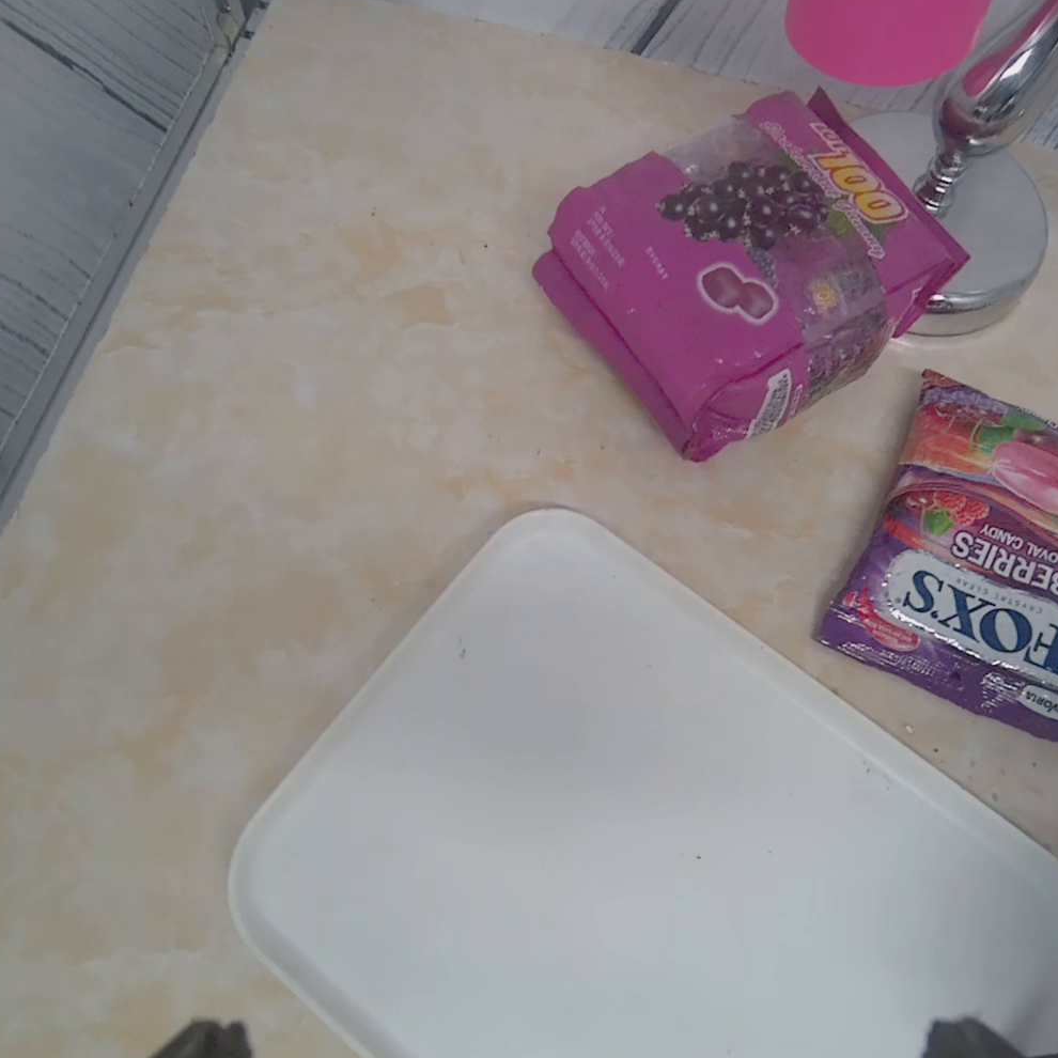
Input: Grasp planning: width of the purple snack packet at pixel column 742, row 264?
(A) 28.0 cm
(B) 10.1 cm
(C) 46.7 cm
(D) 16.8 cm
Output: (D) 16.8 cm
